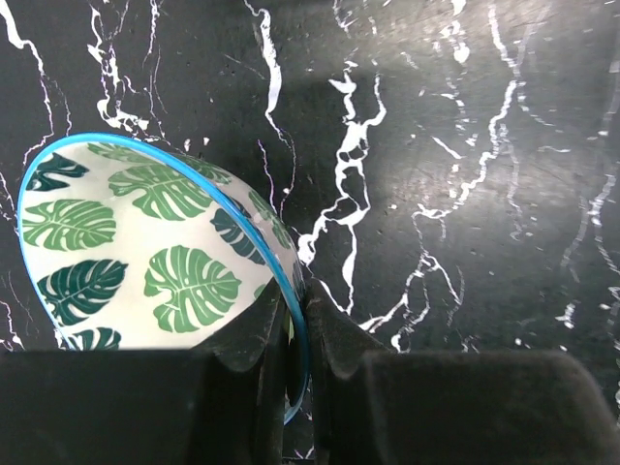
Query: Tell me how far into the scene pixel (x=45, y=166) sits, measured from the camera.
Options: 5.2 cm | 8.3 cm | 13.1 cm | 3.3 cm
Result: 13.1 cm
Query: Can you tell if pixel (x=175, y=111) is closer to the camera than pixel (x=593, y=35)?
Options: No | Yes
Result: No
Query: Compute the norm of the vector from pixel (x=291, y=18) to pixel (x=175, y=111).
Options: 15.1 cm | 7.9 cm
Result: 7.9 cm
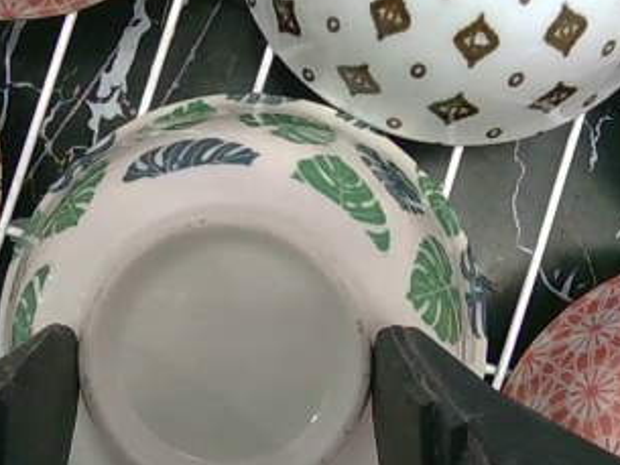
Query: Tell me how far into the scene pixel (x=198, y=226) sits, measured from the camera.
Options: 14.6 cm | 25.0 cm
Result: 14.6 cm
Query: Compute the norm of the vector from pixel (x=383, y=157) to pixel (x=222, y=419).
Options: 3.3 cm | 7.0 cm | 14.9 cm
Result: 7.0 cm
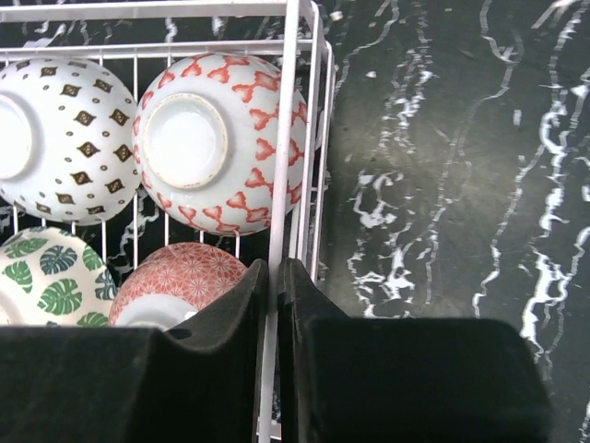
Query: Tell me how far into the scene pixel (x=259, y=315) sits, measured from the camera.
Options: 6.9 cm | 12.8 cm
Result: 12.8 cm
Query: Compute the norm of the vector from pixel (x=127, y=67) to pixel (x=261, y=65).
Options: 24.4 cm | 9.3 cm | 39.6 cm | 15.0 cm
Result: 15.0 cm
